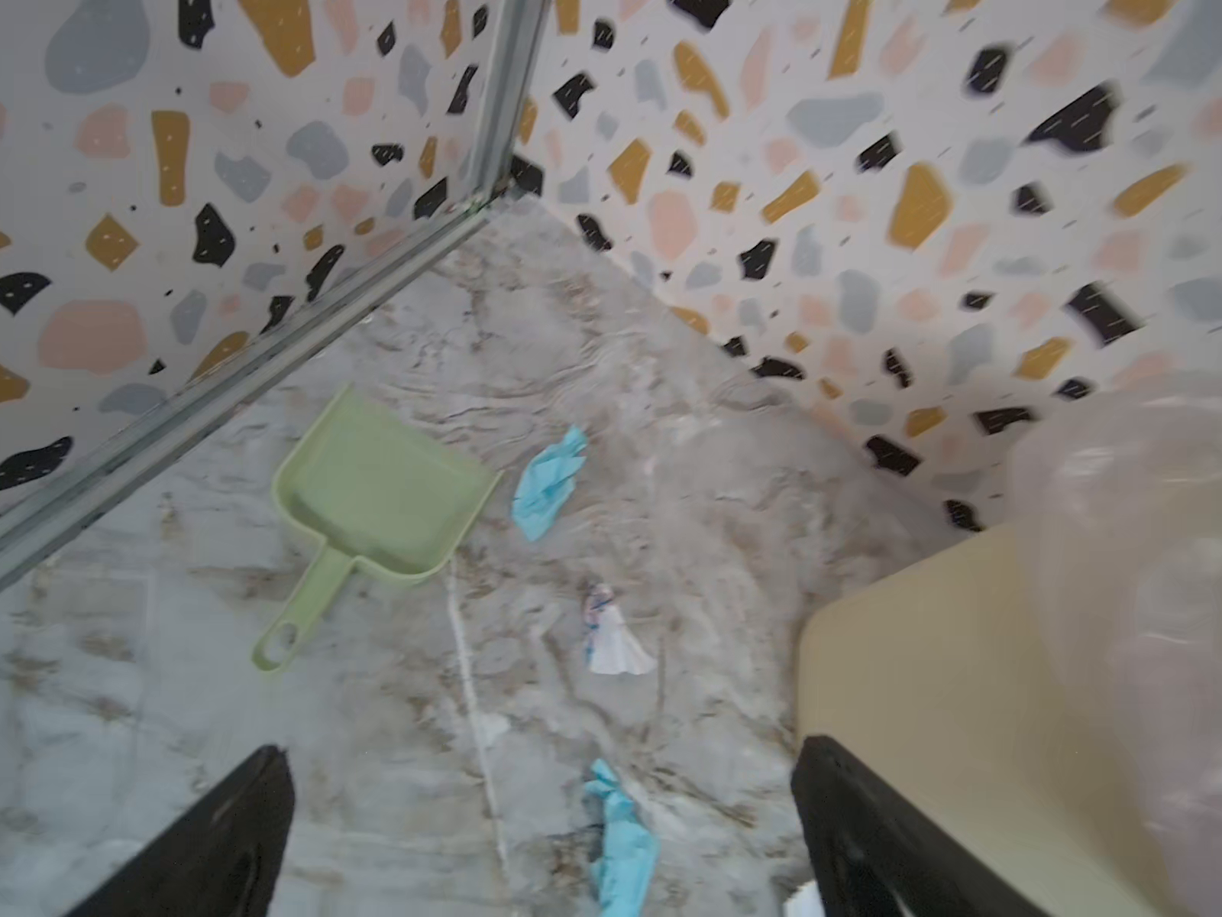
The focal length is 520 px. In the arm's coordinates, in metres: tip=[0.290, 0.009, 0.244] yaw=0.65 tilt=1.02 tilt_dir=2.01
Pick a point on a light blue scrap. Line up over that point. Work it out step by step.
Light blue scrap: pixel (547, 484)
Where the gripper would land: (397, 799)
Gap right in the picture ≈ 0.086 m
Gap up in the picture ≈ 0.194 m
Picture right, in the arm's axes = (cos(yaw), sin(yaw)) = (cos(0.65), sin(0.65)) = (0.796, 0.605)
Picture up, in the arm's axes = (-sin(yaw), cos(yaw)) = (-0.605, 0.796)
Move = gap right · picture right + gap up · picture up = 0.086 · (0.796, 0.605) + 0.194 · (-0.605, 0.796) = (-0.049, 0.206) m
Target = tip + move = (0.290, 0.009) + (-0.049, 0.206) = (0.241, 0.215) m
Length of the move = √((-0.049)² + 0.206²) = 0.212 m
Lined up to begin with (within 0.02 m)? 0.212 ≥ 0.02, so no
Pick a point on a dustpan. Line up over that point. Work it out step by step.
Dustpan: pixel (373, 492)
Where the gripper would land: (397, 799)
Gap right in the picture ≈ -0.039 m
Gap up in the picture ≈ 0.173 m
Picture right, in the arm's axes = (cos(yaw), sin(yaw)) = (cos(0.65), sin(0.65)) = (0.796, 0.605)
Picture up, in the arm's axes = (-sin(yaw), cos(yaw)) = (-0.605, 0.796)
Move = gap right · picture right + gap up · picture up = -0.039 · (0.796, 0.605) + 0.173 · (-0.605, 0.796) = (-0.136, 0.114) m
Target = tip + move = (0.290, 0.009) + (-0.136, 0.114) = (0.154, 0.123) m
Length of the move = √((-0.136)² + 0.114²) = 0.177 m
Lined up to begin with (within 0.02 m)? 0.177 ≥ 0.02, so no
